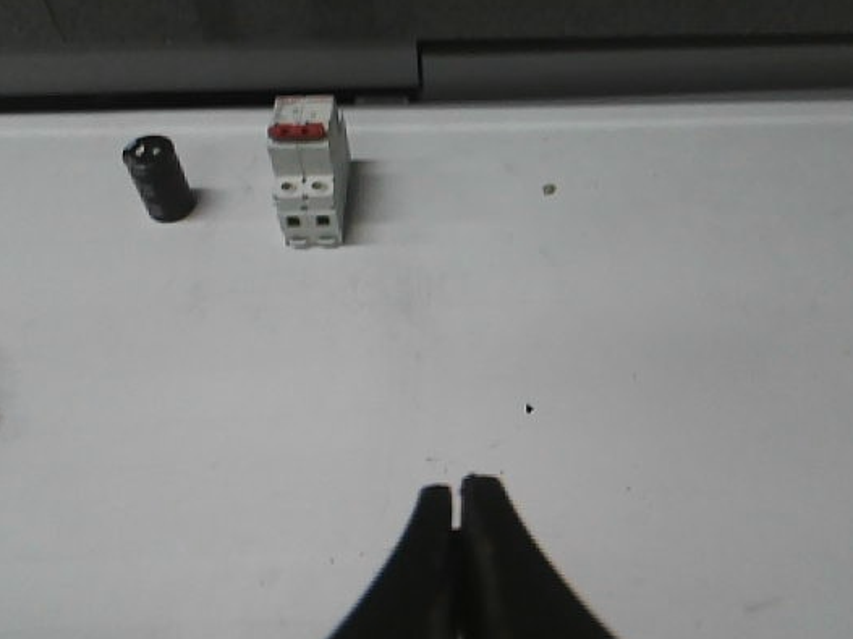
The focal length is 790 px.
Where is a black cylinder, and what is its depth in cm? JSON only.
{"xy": [149, 157], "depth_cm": 47.5}
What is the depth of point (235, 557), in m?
0.369
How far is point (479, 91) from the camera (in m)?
0.579
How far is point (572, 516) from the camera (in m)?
0.377
